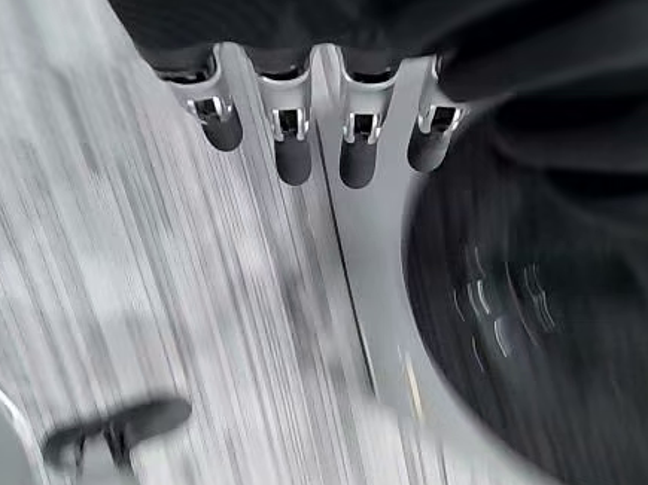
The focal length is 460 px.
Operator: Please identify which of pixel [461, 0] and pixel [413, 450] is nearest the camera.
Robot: Pixel [461, 0].
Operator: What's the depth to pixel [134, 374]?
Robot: Roughly 63 centimetres.
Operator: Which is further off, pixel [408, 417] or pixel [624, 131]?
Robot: I think pixel [408, 417].
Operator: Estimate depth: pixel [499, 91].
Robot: The camera is 8 centimetres from pixel [499, 91].
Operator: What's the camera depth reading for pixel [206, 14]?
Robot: Its depth is about 7 centimetres.
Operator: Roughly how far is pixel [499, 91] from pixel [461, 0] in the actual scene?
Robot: That's roughly 2 centimetres.
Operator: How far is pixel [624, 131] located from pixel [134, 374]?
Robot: Around 67 centimetres.
